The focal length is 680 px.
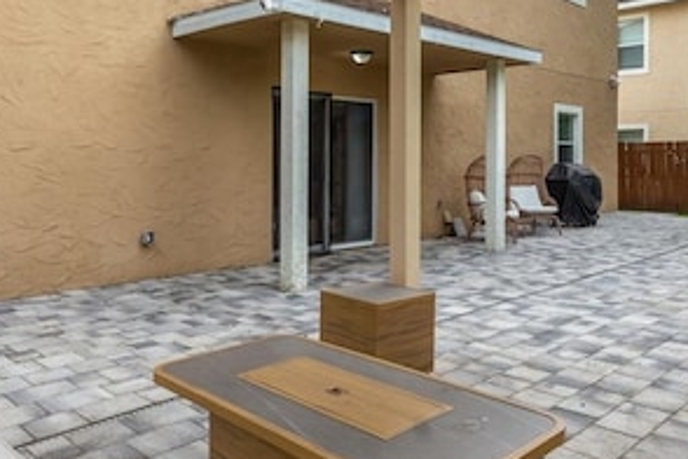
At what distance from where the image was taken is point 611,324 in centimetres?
551

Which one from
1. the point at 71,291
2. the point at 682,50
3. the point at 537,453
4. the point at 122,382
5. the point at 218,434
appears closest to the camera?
the point at 537,453

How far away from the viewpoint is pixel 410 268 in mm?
5777

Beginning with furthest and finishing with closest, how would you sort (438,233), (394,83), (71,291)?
1. (438,233)
2. (71,291)
3. (394,83)

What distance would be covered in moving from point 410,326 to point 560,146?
10.4 metres

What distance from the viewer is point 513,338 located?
5.17m

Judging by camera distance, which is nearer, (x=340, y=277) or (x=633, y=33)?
(x=340, y=277)

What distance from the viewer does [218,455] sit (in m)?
2.89

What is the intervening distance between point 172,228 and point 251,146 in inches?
55.8

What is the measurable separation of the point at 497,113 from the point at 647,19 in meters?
10.6

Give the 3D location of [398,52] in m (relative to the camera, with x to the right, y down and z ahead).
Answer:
(0.46, -1.46, 5.44)

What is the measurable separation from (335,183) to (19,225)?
415cm

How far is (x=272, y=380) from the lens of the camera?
270 centimetres

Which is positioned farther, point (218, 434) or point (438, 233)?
point (438, 233)

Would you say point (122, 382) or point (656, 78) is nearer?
point (122, 382)

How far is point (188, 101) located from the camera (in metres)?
7.80

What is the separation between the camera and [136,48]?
7.31 m

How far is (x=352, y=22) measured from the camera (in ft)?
22.5

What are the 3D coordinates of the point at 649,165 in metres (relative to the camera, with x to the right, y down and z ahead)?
(7.33, -1.57, 15.82)

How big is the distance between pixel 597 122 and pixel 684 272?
7.57m

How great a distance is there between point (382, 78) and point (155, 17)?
3.52 m

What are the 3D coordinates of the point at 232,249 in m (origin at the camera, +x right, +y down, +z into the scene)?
(-1.33, 0.21, 8.35)

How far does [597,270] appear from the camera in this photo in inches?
311
